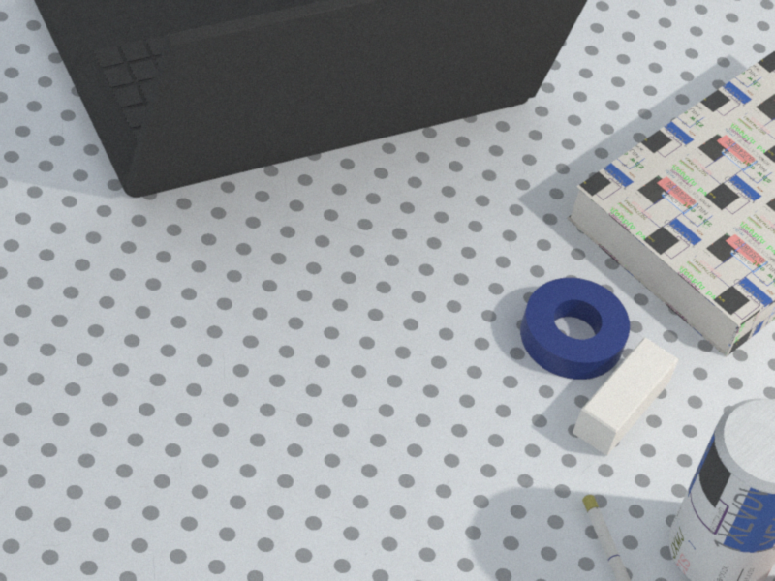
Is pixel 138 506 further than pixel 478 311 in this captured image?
No

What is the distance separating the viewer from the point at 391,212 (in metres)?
1.59

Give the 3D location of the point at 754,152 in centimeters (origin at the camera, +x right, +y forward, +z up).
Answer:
(25.2, 162.6, 9.5)

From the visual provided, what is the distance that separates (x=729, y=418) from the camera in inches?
54.05

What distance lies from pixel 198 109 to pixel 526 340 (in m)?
0.26

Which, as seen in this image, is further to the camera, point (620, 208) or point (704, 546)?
point (620, 208)

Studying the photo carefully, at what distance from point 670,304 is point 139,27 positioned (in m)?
0.41

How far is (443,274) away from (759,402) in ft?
0.88

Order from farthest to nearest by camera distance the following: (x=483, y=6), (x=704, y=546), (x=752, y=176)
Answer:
(x=752, y=176) > (x=483, y=6) > (x=704, y=546)

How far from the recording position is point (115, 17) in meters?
1.65

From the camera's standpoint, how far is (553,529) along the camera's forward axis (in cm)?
145.5

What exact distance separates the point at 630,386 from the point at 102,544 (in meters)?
0.35

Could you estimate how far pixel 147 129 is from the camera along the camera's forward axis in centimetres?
148.1

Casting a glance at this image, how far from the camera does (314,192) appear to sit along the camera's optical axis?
1592 mm

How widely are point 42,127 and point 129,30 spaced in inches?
3.98

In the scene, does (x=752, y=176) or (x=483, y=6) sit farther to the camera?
(x=752, y=176)

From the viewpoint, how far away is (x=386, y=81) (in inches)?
61.03

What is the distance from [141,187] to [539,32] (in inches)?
11.10

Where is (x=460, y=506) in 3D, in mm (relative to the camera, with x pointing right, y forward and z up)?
(45, 1455, -133)

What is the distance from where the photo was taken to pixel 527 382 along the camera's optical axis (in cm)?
152.1

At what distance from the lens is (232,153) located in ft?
5.11

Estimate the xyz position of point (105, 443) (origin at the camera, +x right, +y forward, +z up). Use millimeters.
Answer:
(-172, 1446, -94)

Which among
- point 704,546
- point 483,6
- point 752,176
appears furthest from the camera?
point 752,176
